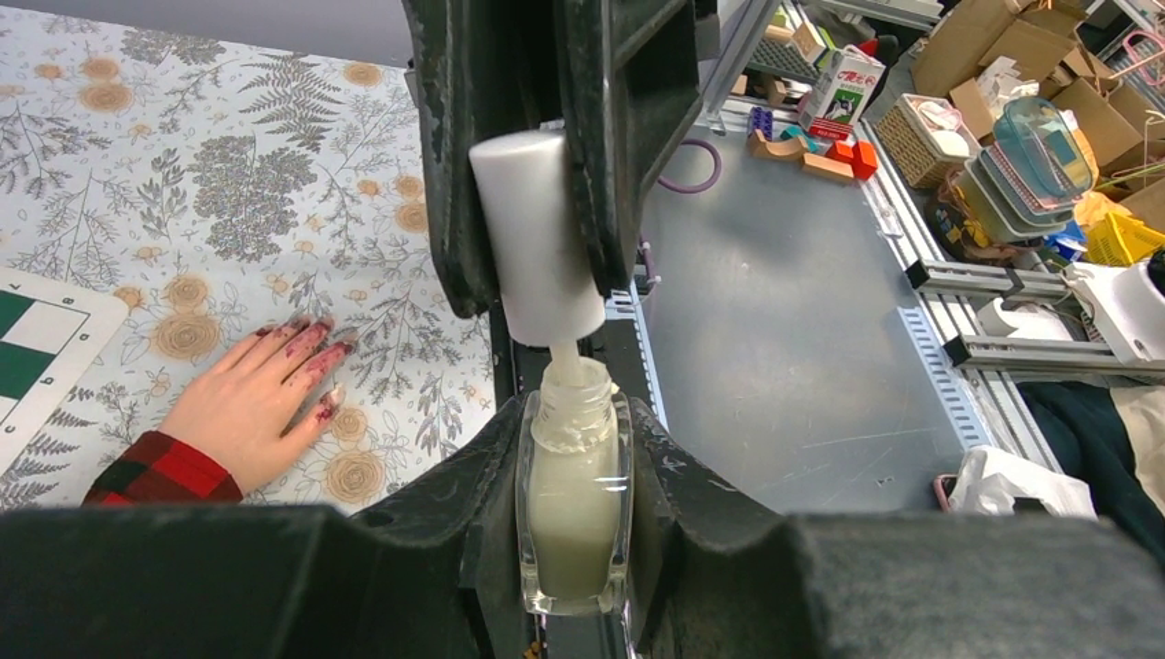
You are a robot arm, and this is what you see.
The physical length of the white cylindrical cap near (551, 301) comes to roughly 3 cm.
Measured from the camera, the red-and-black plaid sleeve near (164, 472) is 35 cm away.
